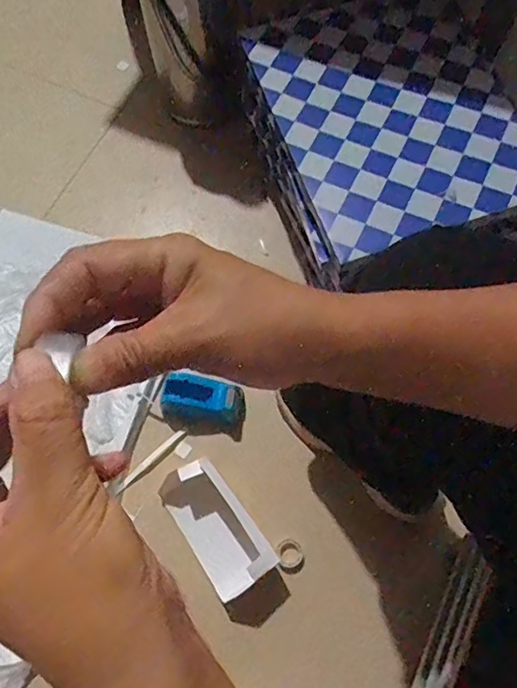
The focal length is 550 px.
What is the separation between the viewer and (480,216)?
2.187ft

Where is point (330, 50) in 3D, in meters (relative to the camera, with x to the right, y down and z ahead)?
(0.104, -0.427, 0.793)

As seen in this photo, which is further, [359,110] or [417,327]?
[359,110]

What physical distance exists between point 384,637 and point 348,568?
0.304 feet

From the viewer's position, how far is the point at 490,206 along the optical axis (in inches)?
26.36

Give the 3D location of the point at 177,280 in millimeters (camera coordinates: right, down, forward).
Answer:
(-37, -29, 249)

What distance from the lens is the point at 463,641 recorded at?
53.9 centimetres

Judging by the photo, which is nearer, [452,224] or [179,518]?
[452,224]

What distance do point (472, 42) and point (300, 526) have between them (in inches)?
27.62

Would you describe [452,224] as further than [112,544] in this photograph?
Yes

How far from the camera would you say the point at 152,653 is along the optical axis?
180mm

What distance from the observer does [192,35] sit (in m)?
0.852

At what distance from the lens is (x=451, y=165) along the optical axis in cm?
69.1

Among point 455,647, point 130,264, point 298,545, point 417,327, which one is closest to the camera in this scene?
point 130,264

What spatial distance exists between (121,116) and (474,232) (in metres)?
0.674

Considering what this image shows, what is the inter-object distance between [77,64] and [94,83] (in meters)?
0.048

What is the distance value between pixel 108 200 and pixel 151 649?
2.986ft

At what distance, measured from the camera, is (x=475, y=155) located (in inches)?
27.42

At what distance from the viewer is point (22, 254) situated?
0.867 m

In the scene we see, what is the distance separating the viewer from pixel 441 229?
663 mm

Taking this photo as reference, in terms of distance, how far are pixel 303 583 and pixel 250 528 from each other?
4.61 inches

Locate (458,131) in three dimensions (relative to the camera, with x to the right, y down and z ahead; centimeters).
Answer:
(26.0, -27.6, 70.9)

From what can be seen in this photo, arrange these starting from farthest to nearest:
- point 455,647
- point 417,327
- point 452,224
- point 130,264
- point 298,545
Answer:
point 298,545 → point 452,224 → point 455,647 → point 417,327 → point 130,264
